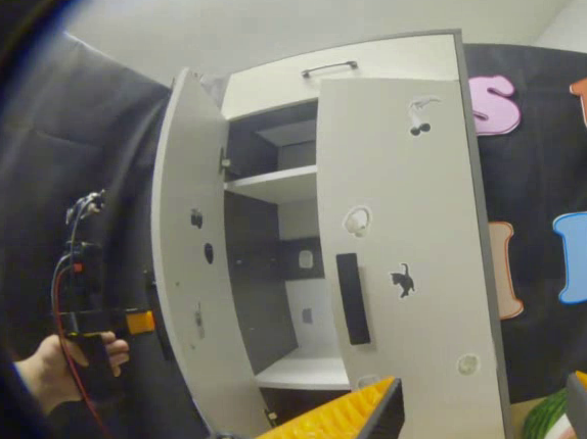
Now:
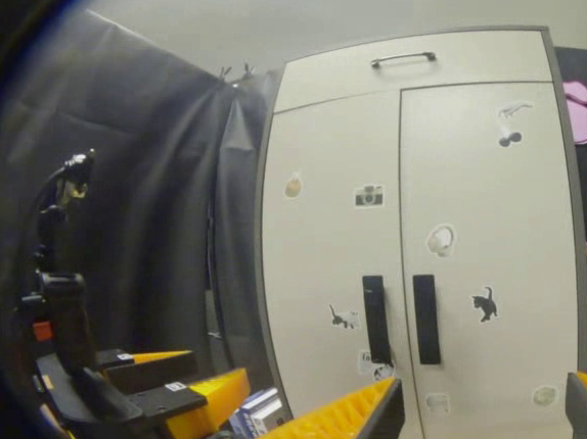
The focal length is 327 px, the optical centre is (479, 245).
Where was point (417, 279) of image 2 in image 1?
[340, 258]
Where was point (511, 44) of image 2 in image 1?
[425, 47]
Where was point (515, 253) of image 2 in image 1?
[425, 233]
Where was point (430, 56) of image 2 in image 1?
[352, 64]
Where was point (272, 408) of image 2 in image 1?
hidden
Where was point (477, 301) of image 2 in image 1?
[395, 278]
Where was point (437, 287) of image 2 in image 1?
[360, 266]
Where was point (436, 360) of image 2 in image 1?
[366, 340]
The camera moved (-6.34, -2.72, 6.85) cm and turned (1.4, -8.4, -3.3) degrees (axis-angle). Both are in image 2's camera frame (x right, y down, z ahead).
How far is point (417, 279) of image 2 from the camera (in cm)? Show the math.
In image 1: (340, 258)
Lens distortion: too large to triangulate
Estimated depth ≈ 48.1 cm
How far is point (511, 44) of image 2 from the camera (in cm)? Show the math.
In image 1: (425, 47)
Lens distortion: too large to triangulate
Estimated depth ≈ 51.2 cm
